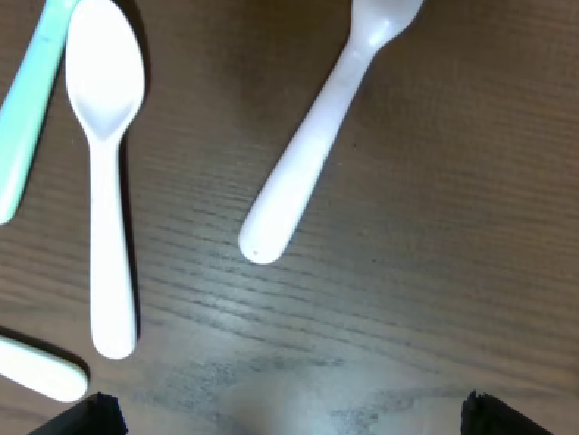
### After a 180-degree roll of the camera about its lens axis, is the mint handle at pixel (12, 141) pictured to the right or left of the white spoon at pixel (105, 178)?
right

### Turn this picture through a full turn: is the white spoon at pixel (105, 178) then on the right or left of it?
left

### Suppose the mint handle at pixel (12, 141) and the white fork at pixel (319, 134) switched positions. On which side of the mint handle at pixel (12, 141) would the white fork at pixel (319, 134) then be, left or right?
left

